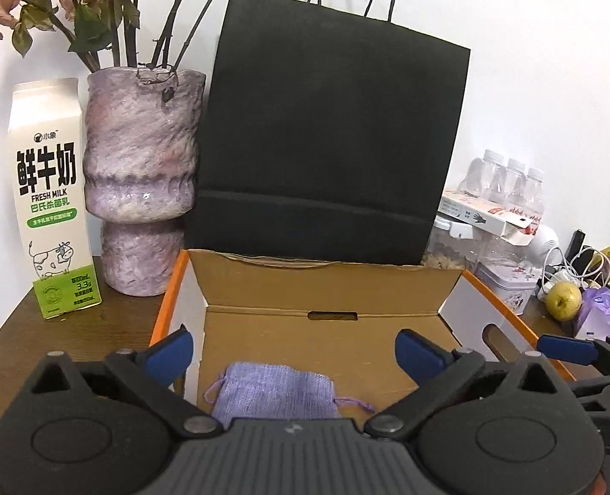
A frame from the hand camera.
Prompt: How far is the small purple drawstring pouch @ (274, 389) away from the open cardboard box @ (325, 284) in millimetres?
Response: roughly 136 mm

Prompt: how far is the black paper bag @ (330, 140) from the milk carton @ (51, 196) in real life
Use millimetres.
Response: roughly 264 mm

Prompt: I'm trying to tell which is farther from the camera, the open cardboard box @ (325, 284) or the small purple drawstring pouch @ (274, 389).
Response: the open cardboard box

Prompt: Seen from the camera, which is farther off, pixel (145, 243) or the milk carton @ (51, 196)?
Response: pixel (145, 243)

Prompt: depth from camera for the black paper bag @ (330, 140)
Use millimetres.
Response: roughly 288 mm

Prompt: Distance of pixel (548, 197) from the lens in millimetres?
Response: roughly 507 mm

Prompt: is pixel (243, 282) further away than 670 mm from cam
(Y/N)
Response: N

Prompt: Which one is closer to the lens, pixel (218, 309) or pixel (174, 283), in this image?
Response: pixel (174, 283)

